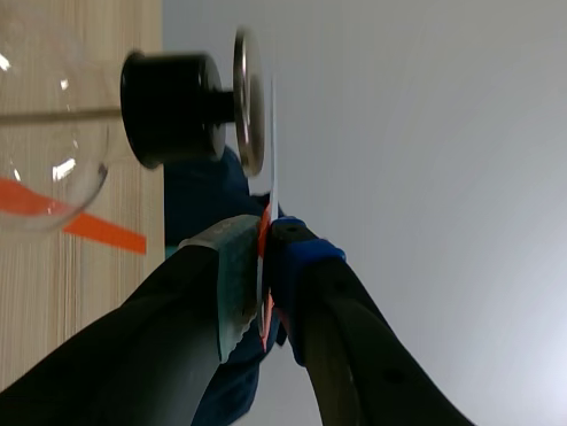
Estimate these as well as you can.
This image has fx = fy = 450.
what depth is point x=513, y=322 at
(in cm) Number only.
131.3

Find which of point x=435, y=371 and point x=479, y=257 lies farther from the camera.
point x=435, y=371

As seen in the photo, which lies farther from the camera: point x=92, y=206 or point x=413, y=150?
point x=413, y=150

By what amount is point x=523, y=304 deeper than point x=186, y=26? (in cm) Number only.
36.5

How far apart are point x=513, y=322 and point x=435, y=371 in real space, point to point? (in cm) Number only.
30.7

distance point x=413, y=150 and point x=186, y=26
(in cm) Number only.
55.9

